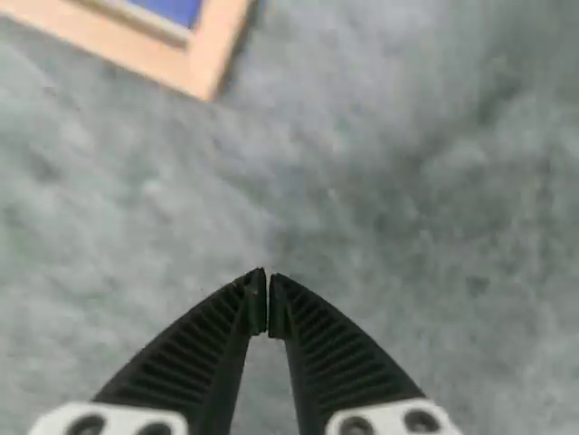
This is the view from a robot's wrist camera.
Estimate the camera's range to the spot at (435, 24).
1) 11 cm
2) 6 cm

1

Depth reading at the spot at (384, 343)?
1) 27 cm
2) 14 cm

2

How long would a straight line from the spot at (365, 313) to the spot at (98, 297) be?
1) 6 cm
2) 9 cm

2

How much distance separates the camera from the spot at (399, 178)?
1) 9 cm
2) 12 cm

2

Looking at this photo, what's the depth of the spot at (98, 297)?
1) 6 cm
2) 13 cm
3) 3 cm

2

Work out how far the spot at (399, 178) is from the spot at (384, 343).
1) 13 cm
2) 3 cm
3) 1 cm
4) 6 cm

4

